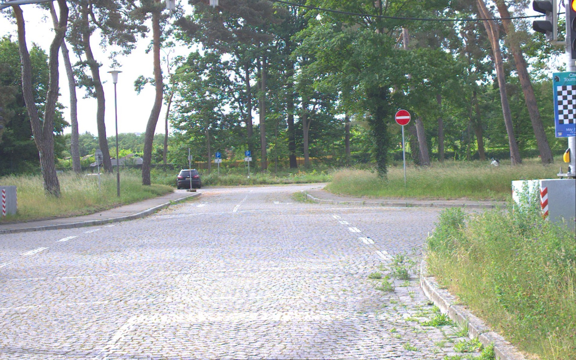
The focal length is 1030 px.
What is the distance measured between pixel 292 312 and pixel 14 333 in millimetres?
2749

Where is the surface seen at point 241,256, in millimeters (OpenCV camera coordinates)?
(-723, 1300, 16661)

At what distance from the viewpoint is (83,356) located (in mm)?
8237

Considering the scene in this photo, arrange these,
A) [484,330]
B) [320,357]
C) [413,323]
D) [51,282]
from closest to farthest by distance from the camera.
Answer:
[320,357] → [484,330] → [413,323] → [51,282]

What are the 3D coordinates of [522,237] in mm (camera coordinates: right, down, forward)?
(2556, 652, 11129)

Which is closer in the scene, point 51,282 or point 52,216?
point 51,282

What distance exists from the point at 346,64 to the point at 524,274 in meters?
35.1

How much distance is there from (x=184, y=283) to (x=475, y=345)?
5425mm

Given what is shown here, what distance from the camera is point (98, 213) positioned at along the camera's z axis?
34.1 metres

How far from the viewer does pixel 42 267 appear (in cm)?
1630

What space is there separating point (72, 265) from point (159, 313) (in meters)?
6.32

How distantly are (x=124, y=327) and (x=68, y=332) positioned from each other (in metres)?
0.54

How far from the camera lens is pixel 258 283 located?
510 inches

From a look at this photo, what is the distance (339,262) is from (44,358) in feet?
24.9

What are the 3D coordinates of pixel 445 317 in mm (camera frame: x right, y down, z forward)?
(1573, 1387, 10134)

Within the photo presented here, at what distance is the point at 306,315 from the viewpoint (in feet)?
33.7

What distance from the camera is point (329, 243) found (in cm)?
1907

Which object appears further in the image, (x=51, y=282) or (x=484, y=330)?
(x=51, y=282)

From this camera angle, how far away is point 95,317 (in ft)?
34.3

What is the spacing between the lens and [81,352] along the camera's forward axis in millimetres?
8508

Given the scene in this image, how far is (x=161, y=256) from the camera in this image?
56.5ft

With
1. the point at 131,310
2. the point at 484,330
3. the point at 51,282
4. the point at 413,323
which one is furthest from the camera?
the point at 51,282

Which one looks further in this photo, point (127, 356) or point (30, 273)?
point (30, 273)
